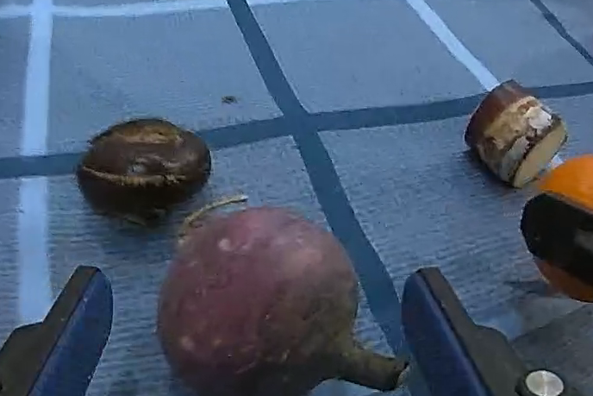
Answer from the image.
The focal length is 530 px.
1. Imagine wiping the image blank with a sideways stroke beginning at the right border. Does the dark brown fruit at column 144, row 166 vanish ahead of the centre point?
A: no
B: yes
A
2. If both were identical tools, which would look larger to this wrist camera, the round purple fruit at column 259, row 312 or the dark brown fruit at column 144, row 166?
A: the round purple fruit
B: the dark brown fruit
A
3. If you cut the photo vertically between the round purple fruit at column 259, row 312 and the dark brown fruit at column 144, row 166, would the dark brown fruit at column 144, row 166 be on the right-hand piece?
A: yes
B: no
B
